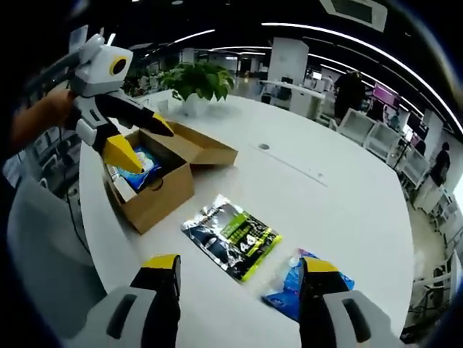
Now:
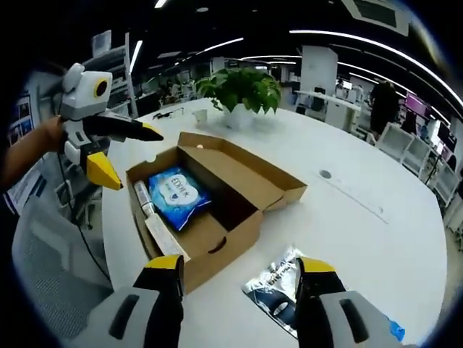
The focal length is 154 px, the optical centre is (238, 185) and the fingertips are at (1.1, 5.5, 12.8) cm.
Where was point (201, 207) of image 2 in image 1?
[154, 171]
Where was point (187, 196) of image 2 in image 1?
[144, 166]
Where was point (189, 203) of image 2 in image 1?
[146, 170]
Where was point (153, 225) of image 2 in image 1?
[119, 184]
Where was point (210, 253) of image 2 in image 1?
[153, 191]
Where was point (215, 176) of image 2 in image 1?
[163, 147]
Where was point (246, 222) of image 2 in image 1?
[177, 171]
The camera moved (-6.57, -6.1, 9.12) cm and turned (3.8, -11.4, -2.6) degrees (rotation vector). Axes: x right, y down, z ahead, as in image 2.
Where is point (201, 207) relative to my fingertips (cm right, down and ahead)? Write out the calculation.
Same point in image 1: (154, 171)
Lens distortion: too large to triangulate
Estimated depth ≈ 29.2 cm
Right of the camera ≈ -7.3 cm
Down from the camera ≈ 4.1 cm
Offset = (right, down, depth) − fingertips = (-7.3, 4.1, 29.2) − (1.1, 5.5, 12.8) = (-8.4, -1.4, 16.4) cm
Between the fingers? no
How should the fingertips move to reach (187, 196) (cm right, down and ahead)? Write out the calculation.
Same point in image 1: (144, 166)
Lens distortion: too large to triangulate
Estimated depth ≈ 31.0 cm
Right of the camera ≈ -10.9 cm
Down from the camera ≈ 2.3 cm
Offset = (right, down, depth) − fingertips = (-10.9, 2.3, 31.0) − (1.1, 5.5, 12.8) = (-12.0, -3.2, 18.2) cm
Between the fingers? no
